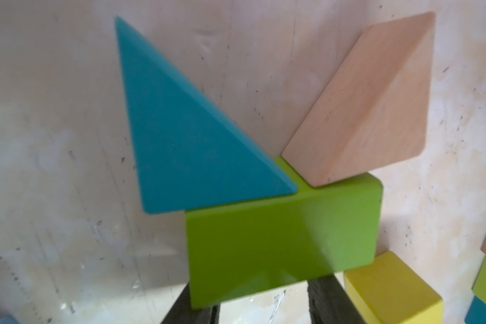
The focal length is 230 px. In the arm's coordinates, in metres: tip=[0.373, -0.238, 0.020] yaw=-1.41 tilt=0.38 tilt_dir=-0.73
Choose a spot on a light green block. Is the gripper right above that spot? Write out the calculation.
Light green block: at (265, 244)
Where the gripper would land: (254, 255)
Gap right in the picture ≈ -0.006 m, ignoring height (the point only appears right of the landing spot because of the viewpoint)
Gap up in the picture ≈ 0.028 m
Picture right, in the arm's axes = (cos(yaw), sin(yaw)) = (cos(-1.41), sin(-1.41)) = (0.160, -0.987)
Picture up, in the arm's axes = (-sin(yaw), cos(yaw)) = (0.987, 0.160)
Move = gap right × picture right + gap up × picture up = -0.006 × (0.160, -0.987) + 0.028 × (0.987, 0.160) = (0.027, 0.010) m
Goal = tip + move = (0.373, -0.238) + (0.027, 0.010) = (0.400, -0.228) m
Distance to move = √(0.027² + 0.010²) = 0.029 m
Lined up (within 0.02 m)? 0.029 ≥ 0.02, so no
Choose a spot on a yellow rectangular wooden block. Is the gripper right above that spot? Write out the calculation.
Yellow rectangular wooden block: at (398, 304)
Where the gripper would land: (254, 255)
Gap right in the picture ≈ 0.058 m
Gap up in the picture ≈ -0.018 m
Picture right, in the arm's axes = (cos(yaw), sin(yaw)) = (cos(-1.41), sin(-1.41)) = (0.160, -0.987)
Picture up, in the arm's axes = (-sin(yaw), cos(yaw)) = (0.987, 0.160)
Move = gap right × picture right + gap up × picture up = 0.058 × (0.160, -0.987) + (-0.018) × (0.987, 0.160) = (-0.008, -0.060) m
Goal = tip + move = (0.373, -0.238) + (-0.008, -0.060) = (0.365, -0.298) m
Distance to move = √((-0.008)² + (-0.060)²) = 0.061 m
Lined up (within 0.02 m)? 0.061 ≥ 0.02, so no
